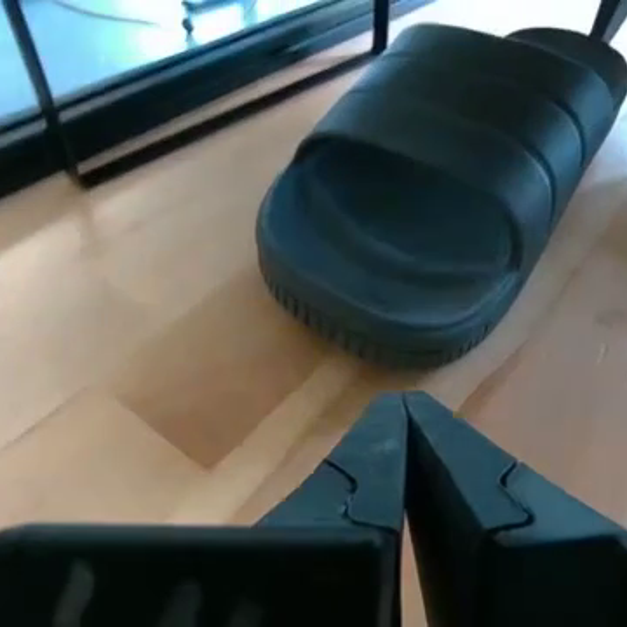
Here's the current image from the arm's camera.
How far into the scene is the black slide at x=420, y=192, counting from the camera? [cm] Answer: It's roughly 18.2 cm from the lens.
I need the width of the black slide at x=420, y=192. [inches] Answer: Roughly 3.4 in.
